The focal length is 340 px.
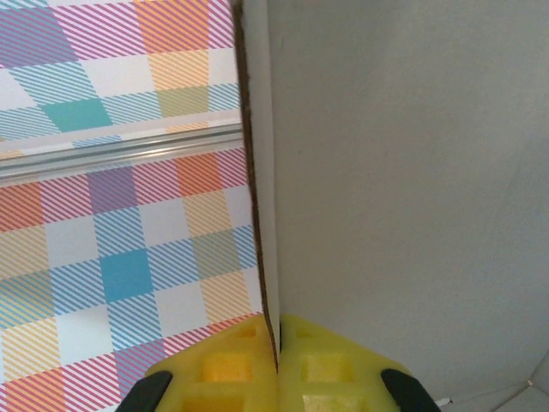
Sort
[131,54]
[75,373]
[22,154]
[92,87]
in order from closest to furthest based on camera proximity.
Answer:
[131,54], [92,87], [75,373], [22,154]

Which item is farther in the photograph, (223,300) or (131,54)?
(223,300)

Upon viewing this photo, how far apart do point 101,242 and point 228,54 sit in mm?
425

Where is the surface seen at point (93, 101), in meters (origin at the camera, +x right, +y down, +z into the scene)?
(-0.287, -0.171, 0.541)

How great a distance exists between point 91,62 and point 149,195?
0.29m

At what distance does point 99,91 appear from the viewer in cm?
52.0

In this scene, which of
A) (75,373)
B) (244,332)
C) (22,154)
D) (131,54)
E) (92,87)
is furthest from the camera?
(22,154)

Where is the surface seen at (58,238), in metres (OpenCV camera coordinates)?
(-0.406, 0.059, 0.641)

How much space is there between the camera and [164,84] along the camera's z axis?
1.788 feet

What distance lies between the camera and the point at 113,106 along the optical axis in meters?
0.56

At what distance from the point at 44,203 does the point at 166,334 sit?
348 mm

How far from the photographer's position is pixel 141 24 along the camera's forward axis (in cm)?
42.1

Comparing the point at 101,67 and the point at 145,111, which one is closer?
the point at 101,67

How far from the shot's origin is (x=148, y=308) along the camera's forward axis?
63.9 centimetres

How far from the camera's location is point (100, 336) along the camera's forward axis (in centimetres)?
61.2

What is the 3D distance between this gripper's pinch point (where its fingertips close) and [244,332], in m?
0.02

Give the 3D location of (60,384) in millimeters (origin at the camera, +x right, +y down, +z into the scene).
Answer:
(-367, 311, 583)

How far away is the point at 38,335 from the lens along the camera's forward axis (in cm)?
59.6

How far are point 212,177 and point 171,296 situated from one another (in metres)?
0.26

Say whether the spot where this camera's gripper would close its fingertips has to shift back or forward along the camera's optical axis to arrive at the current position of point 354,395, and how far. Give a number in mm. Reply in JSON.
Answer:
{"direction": "back", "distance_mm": 35}

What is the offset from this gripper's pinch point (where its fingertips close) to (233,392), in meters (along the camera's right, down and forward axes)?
(-0.008, -0.003, -0.034)

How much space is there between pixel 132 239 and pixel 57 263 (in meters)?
0.14

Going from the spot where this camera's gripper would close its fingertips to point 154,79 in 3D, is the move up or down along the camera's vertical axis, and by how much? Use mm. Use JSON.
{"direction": "up", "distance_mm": 235}

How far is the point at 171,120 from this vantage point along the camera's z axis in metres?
0.65

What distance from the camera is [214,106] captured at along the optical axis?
64.5 centimetres

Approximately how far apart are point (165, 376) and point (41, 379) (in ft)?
2.28

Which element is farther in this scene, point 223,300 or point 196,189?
point 196,189
